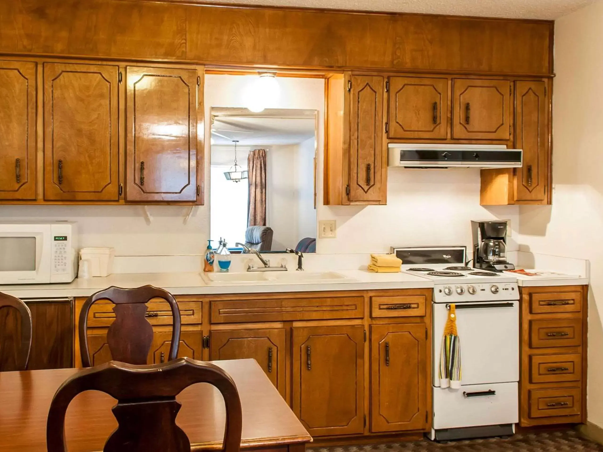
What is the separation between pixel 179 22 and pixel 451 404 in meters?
2.69

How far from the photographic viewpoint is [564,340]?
12.0 ft

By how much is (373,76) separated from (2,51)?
2.10 meters

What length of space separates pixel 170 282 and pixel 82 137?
95 cm

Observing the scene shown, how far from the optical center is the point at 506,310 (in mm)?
3549

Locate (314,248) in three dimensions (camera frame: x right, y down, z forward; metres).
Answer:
(0.09, 0.15, 4.01)

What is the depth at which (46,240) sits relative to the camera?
3259mm

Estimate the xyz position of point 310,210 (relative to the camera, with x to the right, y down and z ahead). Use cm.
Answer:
(6, -10, 401)

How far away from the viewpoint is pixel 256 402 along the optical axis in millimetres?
1785

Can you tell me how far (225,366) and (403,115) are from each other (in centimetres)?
215

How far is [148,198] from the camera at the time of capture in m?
3.47

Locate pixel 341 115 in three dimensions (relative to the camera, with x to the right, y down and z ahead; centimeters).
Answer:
(25, -67, 368)

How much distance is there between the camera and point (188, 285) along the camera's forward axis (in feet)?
10.6

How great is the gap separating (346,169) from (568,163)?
4.62 feet

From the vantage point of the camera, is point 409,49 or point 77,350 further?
point 409,49

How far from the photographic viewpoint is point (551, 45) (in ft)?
12.8

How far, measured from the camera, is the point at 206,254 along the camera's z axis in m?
3.80

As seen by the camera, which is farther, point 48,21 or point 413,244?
point 413,244

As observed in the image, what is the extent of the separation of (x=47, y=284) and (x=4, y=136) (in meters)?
0.85

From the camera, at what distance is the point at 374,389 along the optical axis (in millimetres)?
3451

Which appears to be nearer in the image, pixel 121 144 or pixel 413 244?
pixel 121 144
